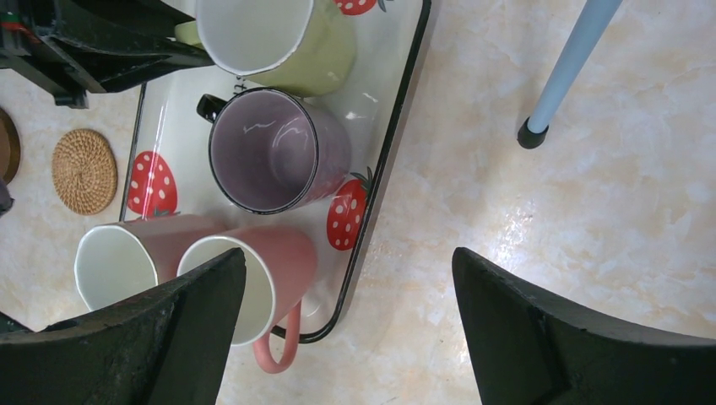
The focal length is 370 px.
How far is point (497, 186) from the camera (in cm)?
30.0
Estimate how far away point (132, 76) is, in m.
0.246
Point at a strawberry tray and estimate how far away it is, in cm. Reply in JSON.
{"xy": [170, 143], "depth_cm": 38.3}
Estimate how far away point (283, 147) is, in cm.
33.7
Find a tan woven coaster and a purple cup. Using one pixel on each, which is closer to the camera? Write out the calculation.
Tan woven coaster: pixel (83, 158), depth ≈ 41.7 cm
Purple cup: pixel (279, 143), depth ≈ 33.7 cm
Comparison: 33.7 < 41.7
Answer: purple cup
